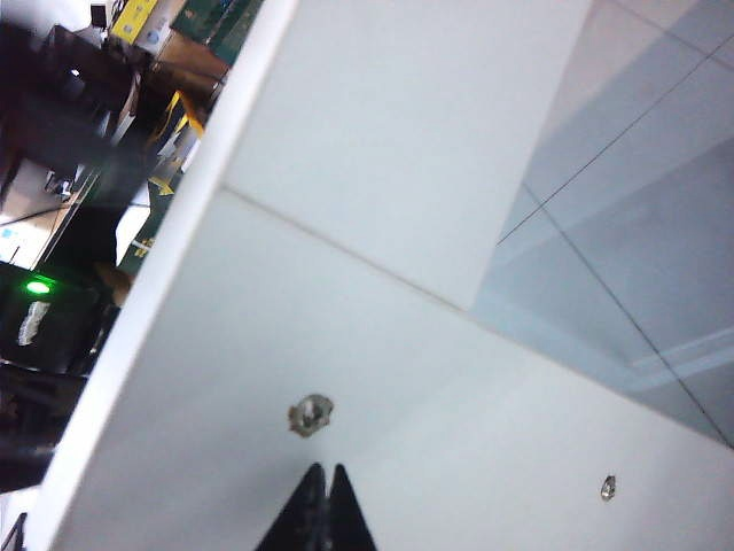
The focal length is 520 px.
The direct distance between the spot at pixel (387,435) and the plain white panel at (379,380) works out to 0.012 metres.
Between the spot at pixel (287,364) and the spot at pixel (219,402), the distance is 0.014 metres.
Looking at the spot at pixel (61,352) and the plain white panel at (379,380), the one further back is the spot at pixel (61,352).
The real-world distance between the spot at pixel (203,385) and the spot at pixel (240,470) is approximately 0.018 metres.
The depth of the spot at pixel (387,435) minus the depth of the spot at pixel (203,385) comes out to 0.021 metres.
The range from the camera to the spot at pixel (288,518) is 0.080 metres.
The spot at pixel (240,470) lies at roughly 0.097 metres from the camera.
